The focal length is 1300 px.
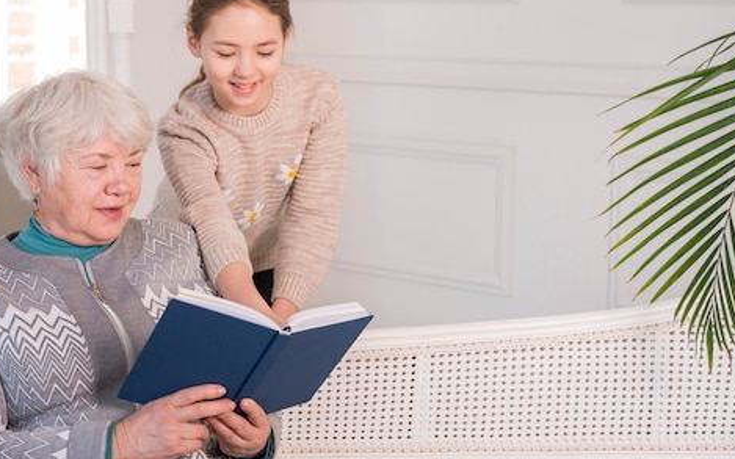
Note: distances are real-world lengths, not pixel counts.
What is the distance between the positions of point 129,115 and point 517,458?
83cm

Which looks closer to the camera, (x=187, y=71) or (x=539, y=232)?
(x=539, y=232)

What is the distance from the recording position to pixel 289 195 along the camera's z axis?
235 cm

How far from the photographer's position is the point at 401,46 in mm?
3852

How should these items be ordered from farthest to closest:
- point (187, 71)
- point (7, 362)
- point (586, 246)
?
point (187, 71) > point (586, 246) > point (7, 362)

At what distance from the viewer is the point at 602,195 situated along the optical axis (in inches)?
135

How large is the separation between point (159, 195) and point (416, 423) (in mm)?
651

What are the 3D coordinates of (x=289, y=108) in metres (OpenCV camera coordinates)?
(-0.14, -0.21, 2.27)

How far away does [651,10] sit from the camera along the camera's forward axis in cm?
328

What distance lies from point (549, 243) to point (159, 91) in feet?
4.53

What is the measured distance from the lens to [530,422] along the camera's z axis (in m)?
2.11

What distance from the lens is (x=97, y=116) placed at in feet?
5.94

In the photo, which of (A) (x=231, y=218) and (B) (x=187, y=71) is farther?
(B) (x=187, y=71)

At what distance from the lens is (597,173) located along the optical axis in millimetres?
3434

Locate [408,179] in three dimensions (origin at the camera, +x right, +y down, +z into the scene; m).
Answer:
(0.12, -0.15, 3.89)

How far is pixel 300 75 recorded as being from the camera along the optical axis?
7.61 feet

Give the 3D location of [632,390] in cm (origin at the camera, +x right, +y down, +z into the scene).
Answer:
(43, 26, 211)

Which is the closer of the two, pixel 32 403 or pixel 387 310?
pixel 32 403

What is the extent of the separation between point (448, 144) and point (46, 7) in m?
1.18

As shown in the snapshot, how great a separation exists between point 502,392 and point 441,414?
0.35 ft

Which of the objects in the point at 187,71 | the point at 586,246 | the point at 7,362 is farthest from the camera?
the point at 187,71

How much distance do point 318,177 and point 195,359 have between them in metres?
0.73

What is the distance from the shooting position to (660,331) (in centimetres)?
209
